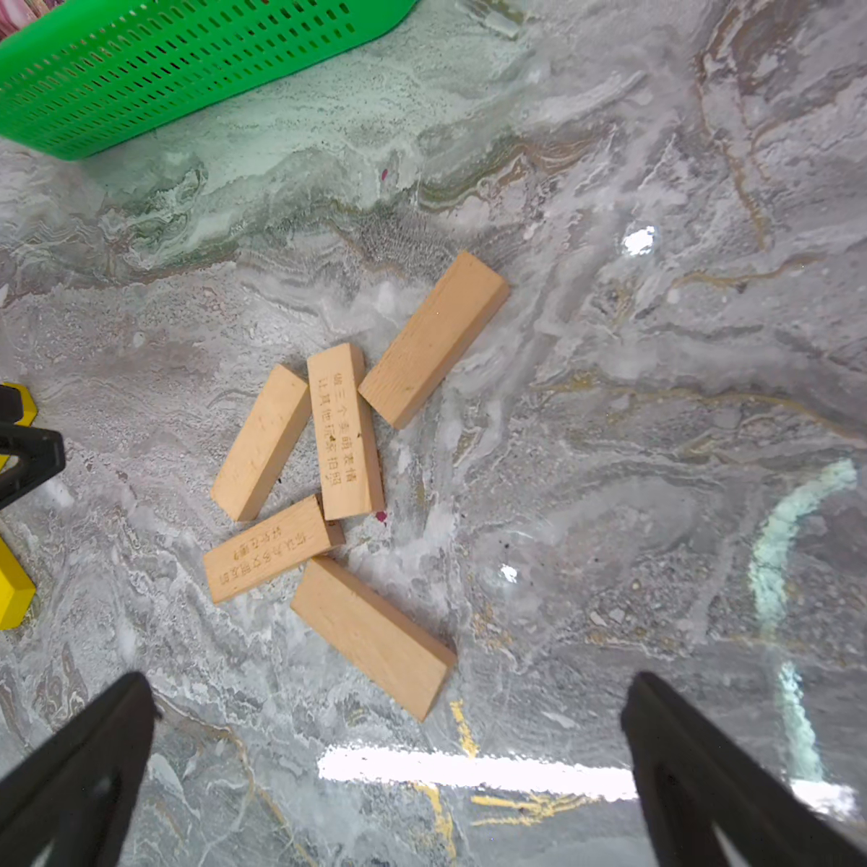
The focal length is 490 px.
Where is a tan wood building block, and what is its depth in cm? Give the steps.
Pixel: (466, 296)
Edges: (378, 412), (488, 269)
Size in the image = √((488 − 378)² + (412 − 269)²) = 180 px
Actual size ≈ 7.3 cm
Distance from the camera = focal length × actual size / size in the image = 490 × 7.3 / 180 = 19.9 cm
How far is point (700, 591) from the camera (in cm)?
17.1
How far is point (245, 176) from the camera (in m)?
0.291
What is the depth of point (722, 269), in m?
0.180
